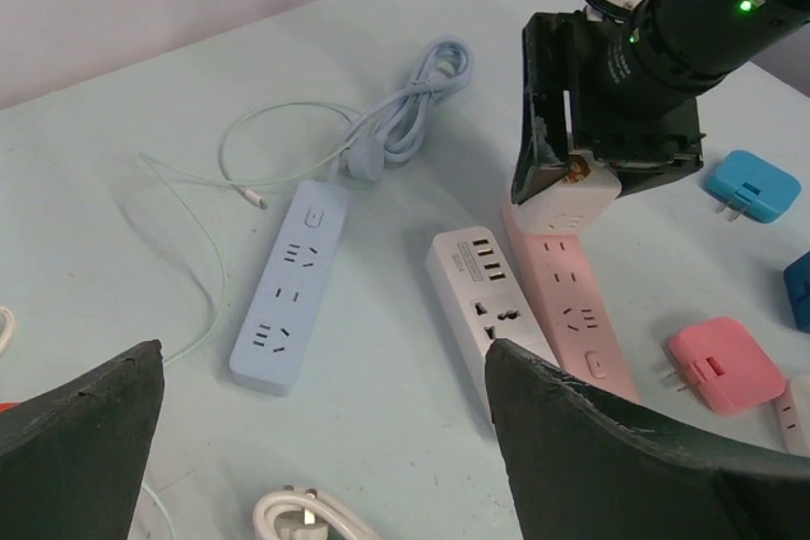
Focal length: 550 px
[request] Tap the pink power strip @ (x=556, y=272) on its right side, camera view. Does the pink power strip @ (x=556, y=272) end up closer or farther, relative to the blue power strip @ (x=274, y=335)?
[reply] closer
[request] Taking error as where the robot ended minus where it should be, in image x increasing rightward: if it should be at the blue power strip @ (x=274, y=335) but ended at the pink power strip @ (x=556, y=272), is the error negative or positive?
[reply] positive
